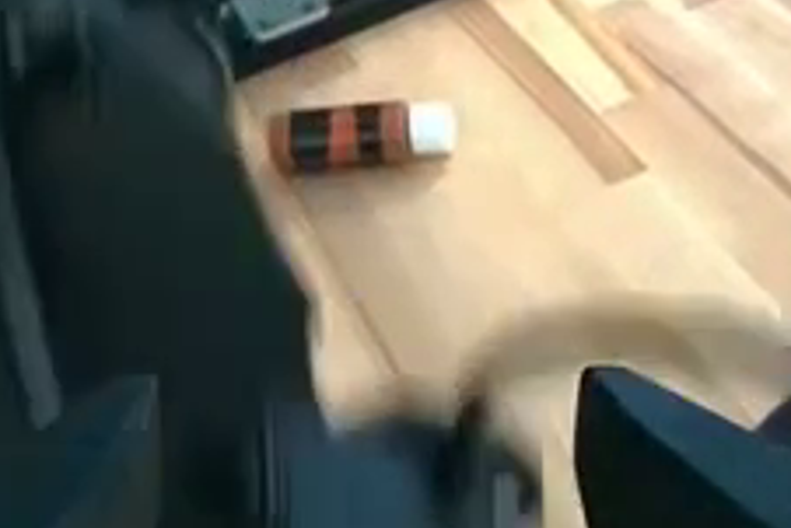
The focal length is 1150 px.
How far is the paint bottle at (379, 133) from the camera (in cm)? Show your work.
Physical span ≈ 10.3 cm
Edge pixels: (271, 145), (456, 126)
Apparent span = sqrt((456 - 271)^2 + (145 - 126)^2) = 186 px
Depth = focal length * physical span / apparent span = 1150 * 10.3 / 186 = 63.7 cm
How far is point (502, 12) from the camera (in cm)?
70.3
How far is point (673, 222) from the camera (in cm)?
55.6
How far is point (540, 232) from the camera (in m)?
0.57
